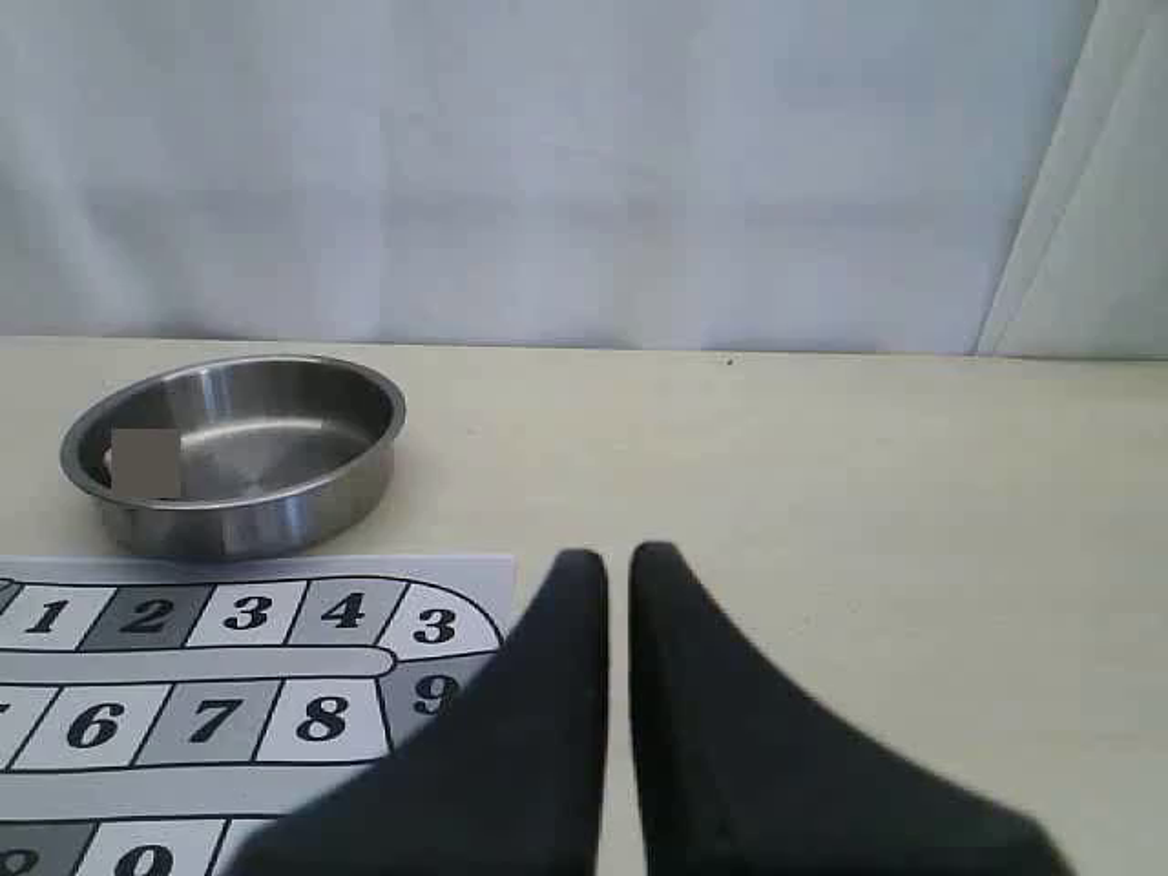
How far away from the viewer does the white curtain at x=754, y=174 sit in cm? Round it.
65 cm
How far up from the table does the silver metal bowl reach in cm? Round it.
5 cm
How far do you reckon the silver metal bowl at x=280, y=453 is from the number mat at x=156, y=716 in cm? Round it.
21 cm
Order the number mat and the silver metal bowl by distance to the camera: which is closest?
the number mat
